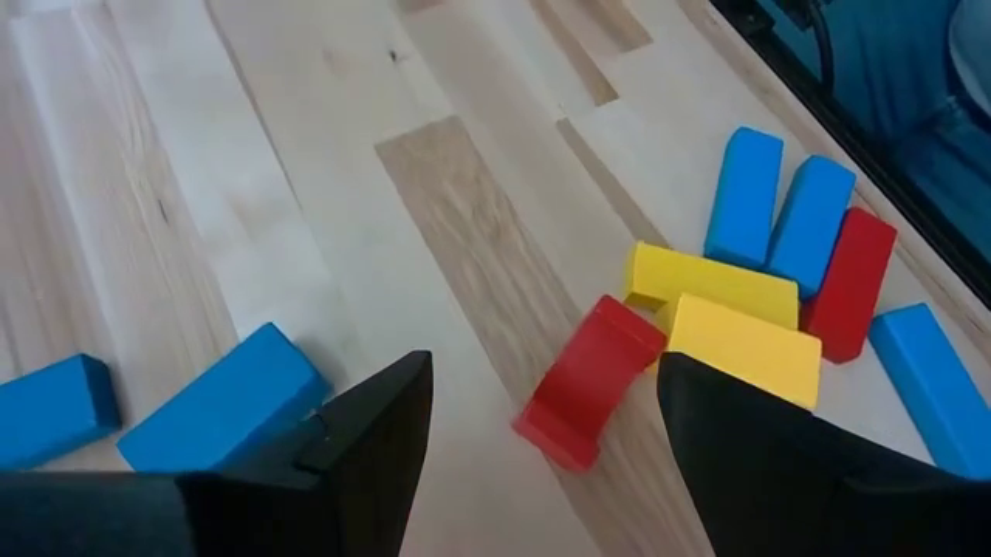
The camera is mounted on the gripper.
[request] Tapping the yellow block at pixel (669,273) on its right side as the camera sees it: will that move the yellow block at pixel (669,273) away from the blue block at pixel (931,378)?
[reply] yes
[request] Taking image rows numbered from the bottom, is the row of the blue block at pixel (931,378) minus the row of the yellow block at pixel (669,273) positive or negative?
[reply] negative
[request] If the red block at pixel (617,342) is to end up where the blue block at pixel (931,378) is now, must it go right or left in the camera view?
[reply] right
